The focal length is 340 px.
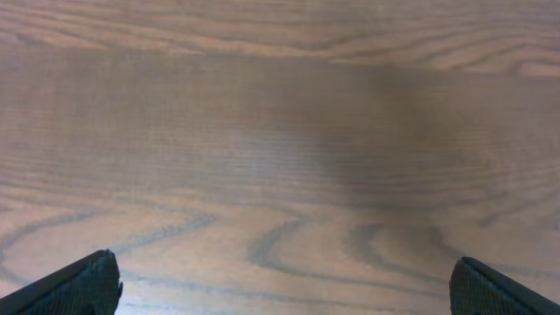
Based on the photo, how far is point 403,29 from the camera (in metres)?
0.405

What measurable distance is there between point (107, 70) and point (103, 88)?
0.022m

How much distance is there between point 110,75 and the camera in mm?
365

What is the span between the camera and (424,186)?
0.346 meters

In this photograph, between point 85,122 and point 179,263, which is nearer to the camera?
point 179,263

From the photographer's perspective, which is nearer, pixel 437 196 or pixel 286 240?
pixel 286 240

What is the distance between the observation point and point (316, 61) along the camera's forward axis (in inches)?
15.12

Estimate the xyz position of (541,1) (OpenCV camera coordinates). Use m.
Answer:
(0.335, -0.199, 0.432)

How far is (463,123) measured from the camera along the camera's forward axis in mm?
370

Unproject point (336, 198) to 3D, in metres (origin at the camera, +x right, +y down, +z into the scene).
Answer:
(0.056, 0.040, 0.337)

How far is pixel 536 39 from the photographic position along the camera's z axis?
412 millimetres

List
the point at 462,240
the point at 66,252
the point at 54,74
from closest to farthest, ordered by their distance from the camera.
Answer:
the point at 66,252
the point at 462,240
the point at 54,74

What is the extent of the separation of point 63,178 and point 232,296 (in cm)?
19.7

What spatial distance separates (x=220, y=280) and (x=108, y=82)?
23.5cm

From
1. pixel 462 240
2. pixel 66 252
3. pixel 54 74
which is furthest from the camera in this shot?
pixel 54 74

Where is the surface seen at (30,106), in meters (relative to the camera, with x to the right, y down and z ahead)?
(-0.255, -0.052, 0.349)

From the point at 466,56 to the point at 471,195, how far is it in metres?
0.167

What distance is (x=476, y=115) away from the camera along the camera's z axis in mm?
374

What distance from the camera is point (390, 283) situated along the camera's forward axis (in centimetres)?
31.5

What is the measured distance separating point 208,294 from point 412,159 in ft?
0.785

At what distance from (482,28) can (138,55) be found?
1.331 ft

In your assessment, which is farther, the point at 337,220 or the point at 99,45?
the point at 99,45

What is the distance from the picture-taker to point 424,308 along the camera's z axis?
0.310m
